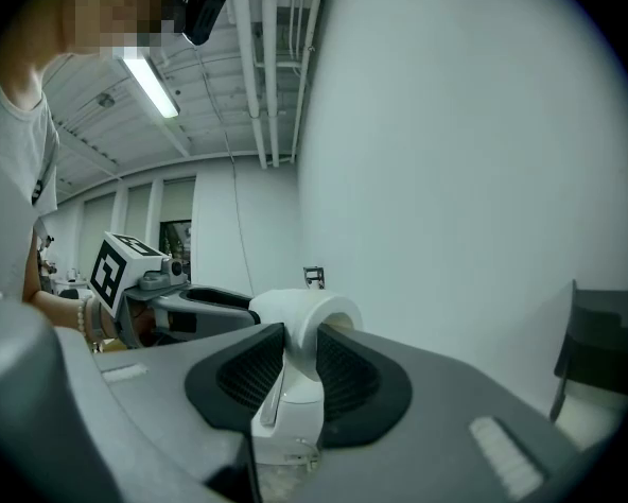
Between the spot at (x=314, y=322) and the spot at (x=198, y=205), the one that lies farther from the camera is the spot at (x=198, y=205).
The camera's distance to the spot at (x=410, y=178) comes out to twenty-four centimetres.
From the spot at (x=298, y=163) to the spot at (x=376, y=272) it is two hundred six centimetres.
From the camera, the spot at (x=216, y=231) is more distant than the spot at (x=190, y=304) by one hundred eighty-seven centimetres.
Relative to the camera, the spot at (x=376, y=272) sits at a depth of thirty-seven centimetres.
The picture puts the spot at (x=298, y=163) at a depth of one hundred ninety-eight centimetres.
